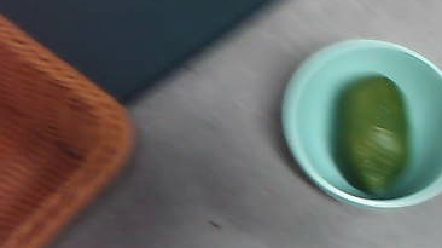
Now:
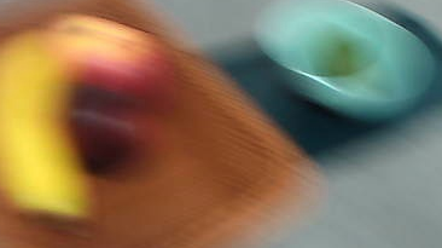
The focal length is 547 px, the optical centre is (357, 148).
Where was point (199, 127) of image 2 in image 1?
[4, 81]
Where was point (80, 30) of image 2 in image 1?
out of view
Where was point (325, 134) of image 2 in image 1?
[169, 49]
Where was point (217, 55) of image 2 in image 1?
out of view
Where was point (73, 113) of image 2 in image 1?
out of view
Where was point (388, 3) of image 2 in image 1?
out of view
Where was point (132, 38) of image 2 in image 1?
out of view
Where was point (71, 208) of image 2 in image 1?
out of view
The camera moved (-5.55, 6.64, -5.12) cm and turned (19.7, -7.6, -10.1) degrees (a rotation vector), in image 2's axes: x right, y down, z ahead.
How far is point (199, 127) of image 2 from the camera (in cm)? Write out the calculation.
Match in image 1: (4, 81)
Lens distortion: small
With the camera's turn undone = (4, 81) rotated by (-19.7, 7.6, 10.1) degrees = (99, 217)
Parallax in x = 99 - 199 = -100 px
Pixels from centre = 99 - 357 = -258 px
Depth = (focal length * move right - pixels from centre * move ahead) / parallax = (547 * (-5.55) - (-258) * (-5.12)) / (-100) = (-3035.85 - 1320.96) / (-100) = -4356.81 / (-100) = 43.6 cm
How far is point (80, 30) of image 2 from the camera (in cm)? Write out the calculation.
Match in image 1: out of view, so can't triangulate
Depth ≈ 43.6 cm
